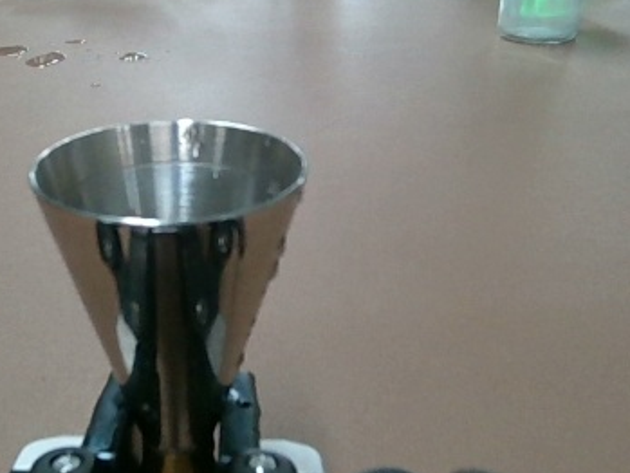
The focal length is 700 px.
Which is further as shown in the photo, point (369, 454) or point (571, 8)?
point (571, 8)

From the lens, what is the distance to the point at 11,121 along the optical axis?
475mm

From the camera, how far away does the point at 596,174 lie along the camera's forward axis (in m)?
0.412

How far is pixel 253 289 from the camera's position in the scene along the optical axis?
117 mm

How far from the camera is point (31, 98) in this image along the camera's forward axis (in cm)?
52.6

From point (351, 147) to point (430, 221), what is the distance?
10.3 centimetres

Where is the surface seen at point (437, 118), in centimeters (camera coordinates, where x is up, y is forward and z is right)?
(8.3, 49.3, 8.4)

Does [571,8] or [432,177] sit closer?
[432,177]

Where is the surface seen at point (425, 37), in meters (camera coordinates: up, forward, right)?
(0.201, 0.707, 0.110)

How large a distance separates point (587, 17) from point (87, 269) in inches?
31.31

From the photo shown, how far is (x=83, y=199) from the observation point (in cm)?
12.4

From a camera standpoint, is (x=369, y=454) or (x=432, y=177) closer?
(x=369, y=454)

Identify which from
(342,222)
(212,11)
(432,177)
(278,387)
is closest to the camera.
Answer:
(278,387)

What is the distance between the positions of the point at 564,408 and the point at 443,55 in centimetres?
45.5

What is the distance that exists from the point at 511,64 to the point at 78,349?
480 millimetres

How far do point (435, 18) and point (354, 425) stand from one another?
25.30 inches

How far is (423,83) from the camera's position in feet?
1.844

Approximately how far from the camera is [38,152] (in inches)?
16.84

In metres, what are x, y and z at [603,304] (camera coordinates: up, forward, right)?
(-0.026, 0.299, 0.114)

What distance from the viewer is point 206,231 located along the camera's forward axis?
102mm

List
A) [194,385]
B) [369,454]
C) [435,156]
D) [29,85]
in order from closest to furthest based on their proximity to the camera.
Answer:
[194,385]
[369,454]
[435,156]
[29,85]

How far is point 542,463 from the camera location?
0.224m

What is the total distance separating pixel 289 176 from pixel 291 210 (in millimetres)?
12
